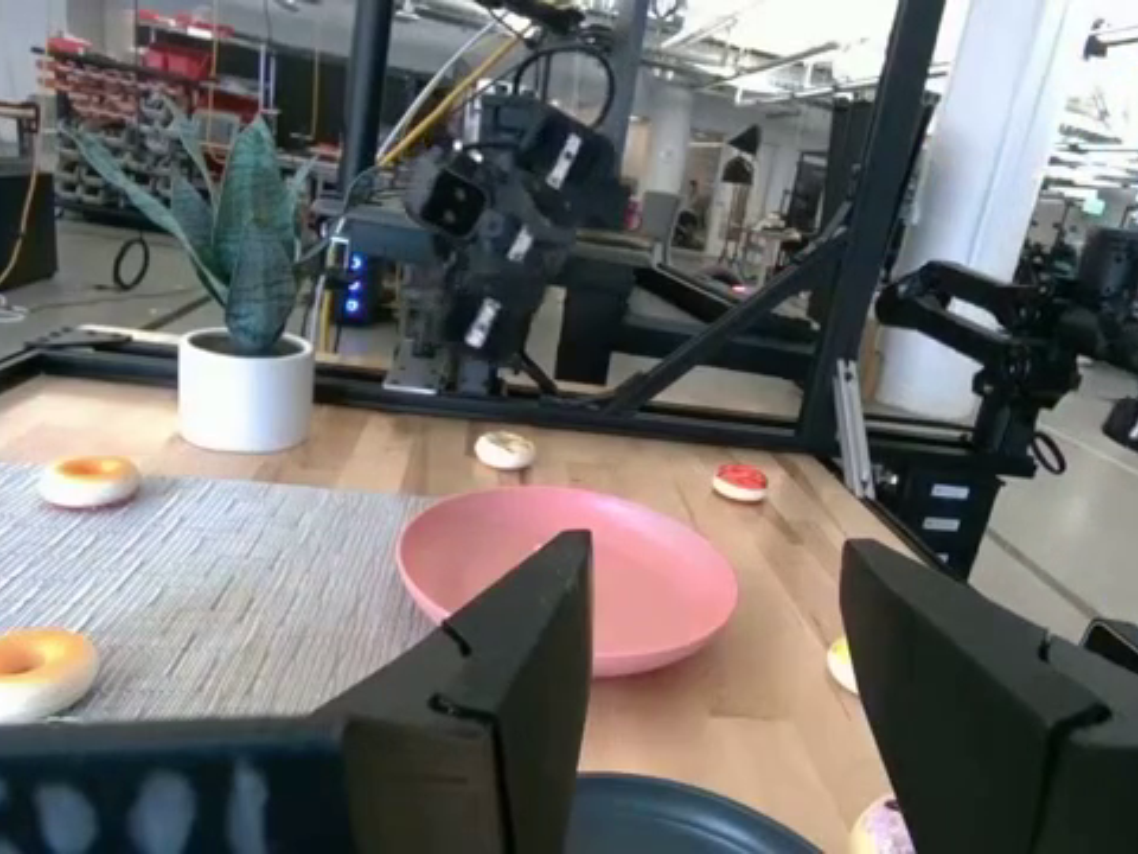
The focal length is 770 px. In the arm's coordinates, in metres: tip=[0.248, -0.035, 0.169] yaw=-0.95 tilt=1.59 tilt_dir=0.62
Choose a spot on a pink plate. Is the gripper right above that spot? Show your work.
Pink plate: pixel (665, 580)
Where the gripper would land: below the picture
Offset right in the picture ≈ 0.023 m
Offset up in the picture ≈ 0.296 m
Picture right, in the arm's axes = (cos(yaw), sin(yaw)) = (cos(-0.95), sin(-0.95)) = (0.582, -0.813)
Picture up, in the arm's axes = (-sin(yaw), cos(yaw)) = (0.813, 0.582)
Move = offset right × picture right + offset up × picture up = 0.023 × (0.582, -0.813) + 0.296 × (0.813, 0.582) = (0.254, 0.154) m
Goal = tip + move = (0.248, -0.035) + (0.254, 0.154) = (0.502, 0.119) m
Length of the move = √(0.254² + 0.154²) = 0.297 m
Lined up (within 0.02 m)? 0.297 ≥ 0.02, so no
